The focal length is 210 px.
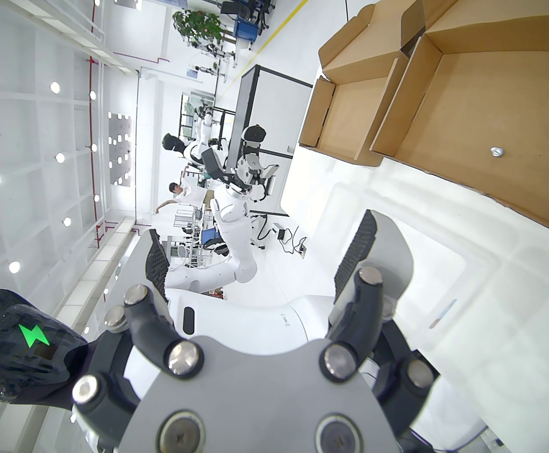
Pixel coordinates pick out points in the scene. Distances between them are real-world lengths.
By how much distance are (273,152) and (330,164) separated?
489 millimetres

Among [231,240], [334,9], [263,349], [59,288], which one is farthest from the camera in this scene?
[59,288]

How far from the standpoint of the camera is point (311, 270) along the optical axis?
2.052m

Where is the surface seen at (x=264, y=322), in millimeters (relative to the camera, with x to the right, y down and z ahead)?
(1, 234, 470)

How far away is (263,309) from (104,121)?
247.87 inches

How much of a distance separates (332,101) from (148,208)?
20.133ft

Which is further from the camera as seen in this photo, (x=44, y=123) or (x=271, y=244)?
(x=44, y=123)

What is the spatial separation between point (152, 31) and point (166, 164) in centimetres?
295.6

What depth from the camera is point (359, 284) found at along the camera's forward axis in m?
0.078

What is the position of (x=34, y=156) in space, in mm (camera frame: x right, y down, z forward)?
(-3888, -1090, 3271)

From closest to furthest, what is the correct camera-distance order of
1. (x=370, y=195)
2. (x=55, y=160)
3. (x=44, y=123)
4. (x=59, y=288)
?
(x=370, y=195), (x=44, y=123), (x=55, y=160), (x=59, y=288)

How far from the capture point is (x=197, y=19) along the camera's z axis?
3906 millimetres

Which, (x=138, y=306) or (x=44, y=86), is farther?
(x=44, y=86)

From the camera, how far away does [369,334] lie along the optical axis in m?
0.065

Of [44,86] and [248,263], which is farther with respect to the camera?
[44,86]

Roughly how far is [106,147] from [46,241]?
8.249 ft

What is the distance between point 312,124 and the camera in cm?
68.9

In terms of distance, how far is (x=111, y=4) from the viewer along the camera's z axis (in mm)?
3892

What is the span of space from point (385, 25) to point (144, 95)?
5938mm

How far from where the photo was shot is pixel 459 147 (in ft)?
1.033

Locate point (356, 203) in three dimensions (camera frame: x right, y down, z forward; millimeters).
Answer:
(241, -44, 529)

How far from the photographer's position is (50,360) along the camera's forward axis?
1.126ft

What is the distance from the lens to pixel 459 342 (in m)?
0.290
